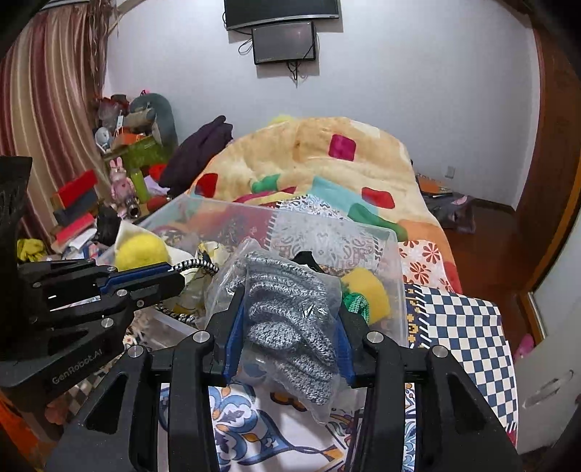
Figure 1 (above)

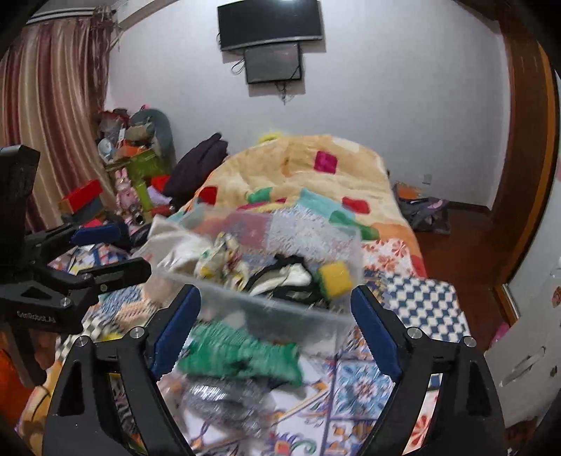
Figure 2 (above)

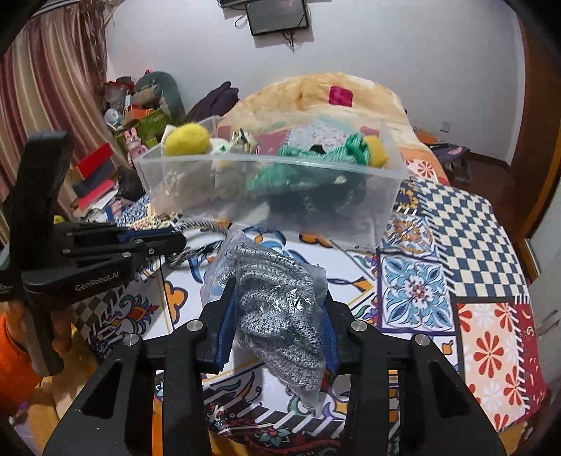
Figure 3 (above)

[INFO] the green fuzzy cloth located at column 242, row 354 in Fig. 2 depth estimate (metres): 0.16
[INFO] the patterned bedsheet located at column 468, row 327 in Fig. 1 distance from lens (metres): 0.18
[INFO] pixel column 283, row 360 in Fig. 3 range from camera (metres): 0.09
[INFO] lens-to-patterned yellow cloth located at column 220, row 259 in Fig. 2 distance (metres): 0.24
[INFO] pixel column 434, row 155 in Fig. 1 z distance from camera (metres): 1.29
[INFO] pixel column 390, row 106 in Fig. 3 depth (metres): 0.62
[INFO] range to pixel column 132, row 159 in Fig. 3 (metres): 1.00
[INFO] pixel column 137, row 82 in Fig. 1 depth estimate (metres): 1.26
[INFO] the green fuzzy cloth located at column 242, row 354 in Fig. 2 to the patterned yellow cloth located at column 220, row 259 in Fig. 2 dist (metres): 0.11
